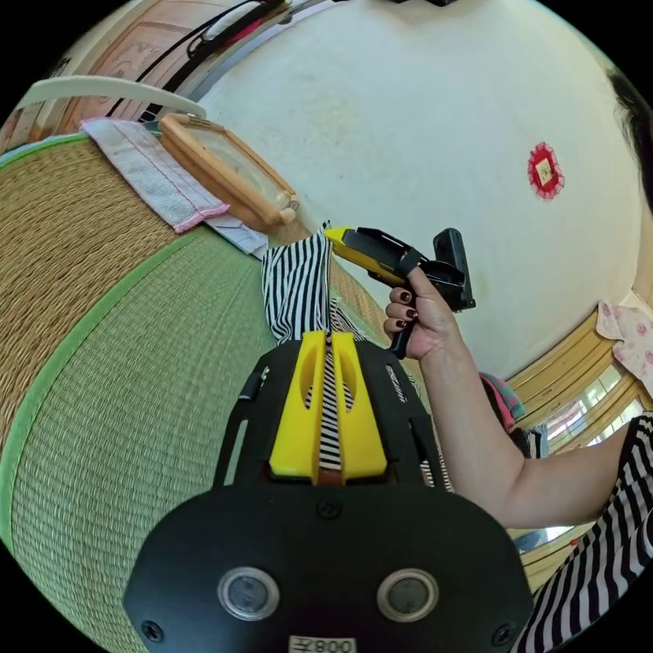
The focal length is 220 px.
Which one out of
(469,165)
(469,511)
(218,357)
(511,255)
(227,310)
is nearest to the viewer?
(469,511)

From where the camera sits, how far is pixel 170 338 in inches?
8.17

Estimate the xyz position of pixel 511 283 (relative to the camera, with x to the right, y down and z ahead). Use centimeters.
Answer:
(123.7, -31.3, 115.8)

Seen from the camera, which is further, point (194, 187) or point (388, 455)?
point (194, 187)

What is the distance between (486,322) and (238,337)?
5.473 ft

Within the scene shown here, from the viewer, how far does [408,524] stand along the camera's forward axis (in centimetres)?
3.9

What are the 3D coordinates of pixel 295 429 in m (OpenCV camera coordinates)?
(-0.011, 0.035, 0.071)

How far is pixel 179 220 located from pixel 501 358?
7.666ft

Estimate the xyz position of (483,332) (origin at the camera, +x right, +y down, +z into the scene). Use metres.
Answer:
(1.183, 0.031, 1.422)

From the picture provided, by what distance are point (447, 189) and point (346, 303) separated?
29.43 inches

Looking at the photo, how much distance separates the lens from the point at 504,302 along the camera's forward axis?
1.252 metres

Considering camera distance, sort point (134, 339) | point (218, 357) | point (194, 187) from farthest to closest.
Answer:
point (194, 187) > point (218, 357) > point (134, 339)

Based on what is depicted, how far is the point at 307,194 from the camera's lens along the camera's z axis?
853 mm

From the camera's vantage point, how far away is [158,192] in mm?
279

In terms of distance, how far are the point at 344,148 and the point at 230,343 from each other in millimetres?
897

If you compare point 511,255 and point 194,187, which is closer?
point 194,187

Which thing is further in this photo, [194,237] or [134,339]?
[194,237]

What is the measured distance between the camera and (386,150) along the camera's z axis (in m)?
0.739

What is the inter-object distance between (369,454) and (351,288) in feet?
3.032

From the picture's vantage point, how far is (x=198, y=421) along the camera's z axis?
182 millimetres

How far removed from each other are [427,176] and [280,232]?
710mm

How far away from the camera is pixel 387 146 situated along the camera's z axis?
72.8cm

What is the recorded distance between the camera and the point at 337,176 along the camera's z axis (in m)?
0.808
